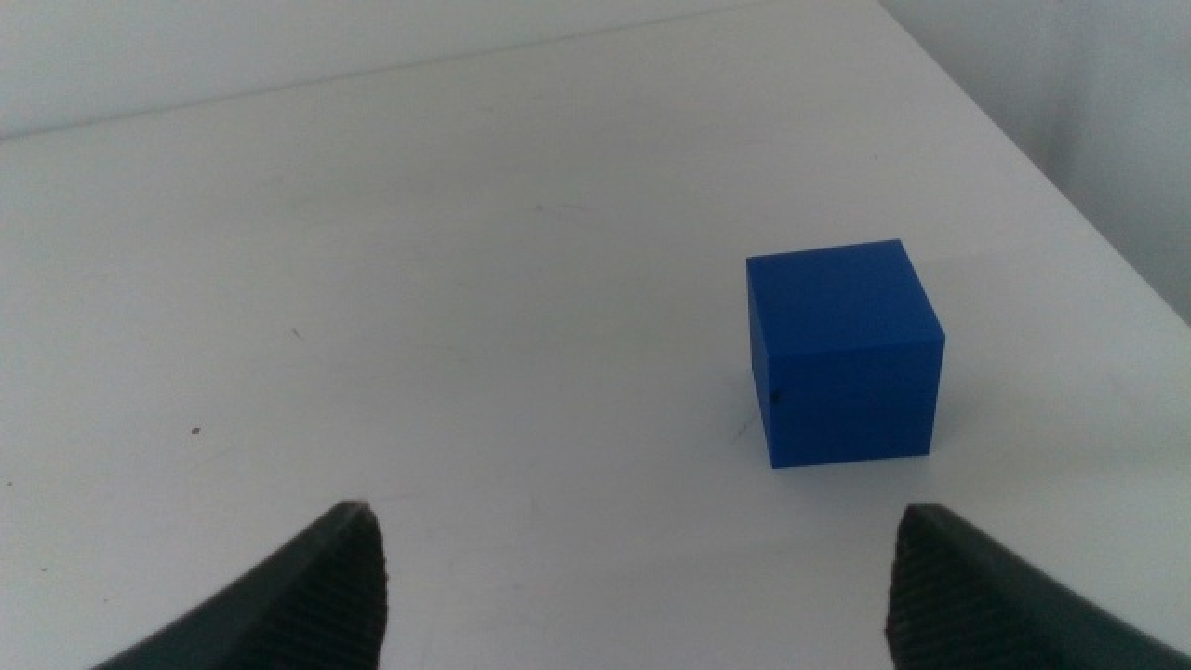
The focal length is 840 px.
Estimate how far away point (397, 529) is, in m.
0.28
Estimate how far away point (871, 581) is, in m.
0.24
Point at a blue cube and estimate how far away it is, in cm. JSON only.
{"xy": [842, 350], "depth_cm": 24.4}
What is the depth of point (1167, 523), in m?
0.24
